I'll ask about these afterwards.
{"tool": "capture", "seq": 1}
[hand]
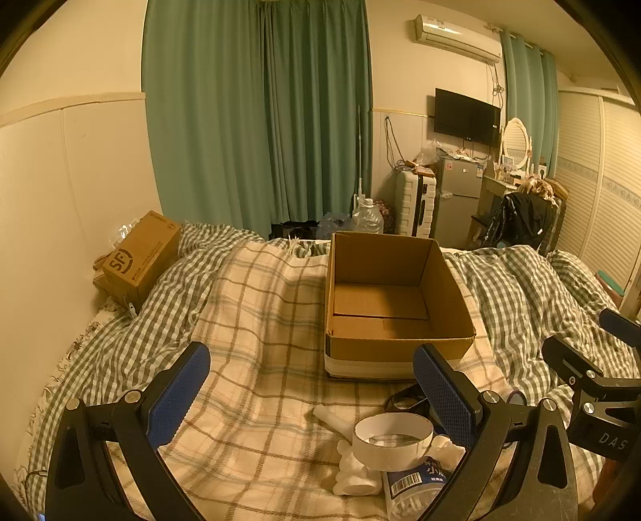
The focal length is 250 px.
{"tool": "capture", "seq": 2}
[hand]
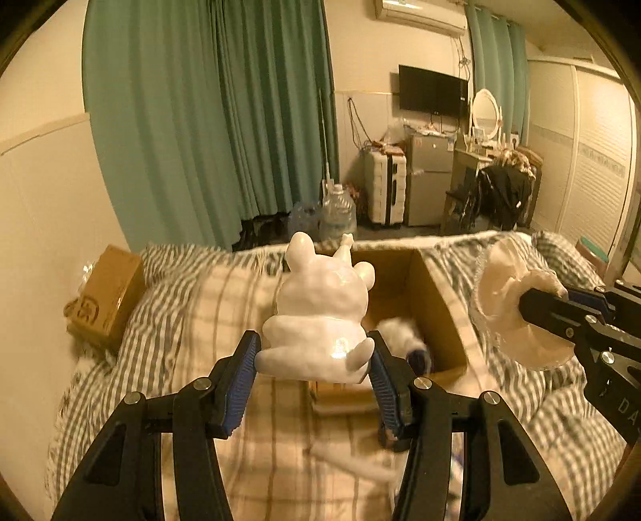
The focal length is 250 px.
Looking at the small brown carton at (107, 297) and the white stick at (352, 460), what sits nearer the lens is the white stick.
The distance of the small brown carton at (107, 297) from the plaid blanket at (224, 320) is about 26.1 cm.
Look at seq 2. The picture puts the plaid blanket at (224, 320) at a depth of 38.9 cm.
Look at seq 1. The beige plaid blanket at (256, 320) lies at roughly 41.0 cm from the camera.
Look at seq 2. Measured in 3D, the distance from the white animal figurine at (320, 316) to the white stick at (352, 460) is 25.2 cm.
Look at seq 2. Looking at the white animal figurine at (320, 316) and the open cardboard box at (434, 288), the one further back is the open cardboard box.
